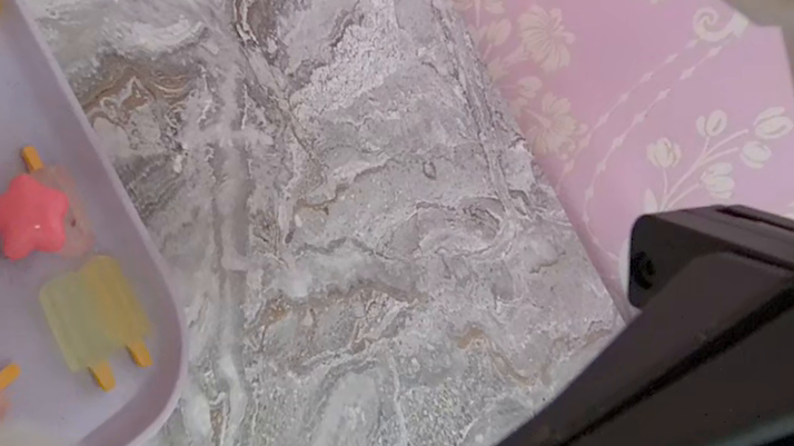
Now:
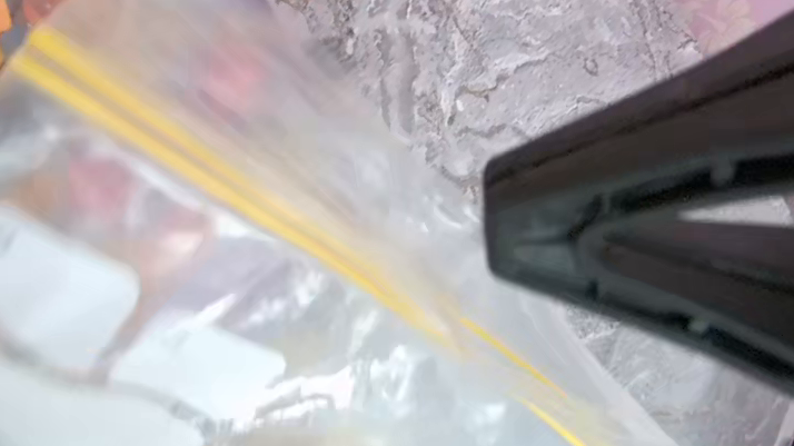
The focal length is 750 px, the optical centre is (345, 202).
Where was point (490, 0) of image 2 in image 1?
[329, 106]
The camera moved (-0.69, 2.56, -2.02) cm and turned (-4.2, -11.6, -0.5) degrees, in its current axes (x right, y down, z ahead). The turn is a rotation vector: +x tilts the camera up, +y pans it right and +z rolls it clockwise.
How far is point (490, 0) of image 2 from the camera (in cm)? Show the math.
In image 1: (329, 106)
Lens distortion: small, but non-square pixels can throw off triangulation
Estimated depth ≈ 39.0 cm
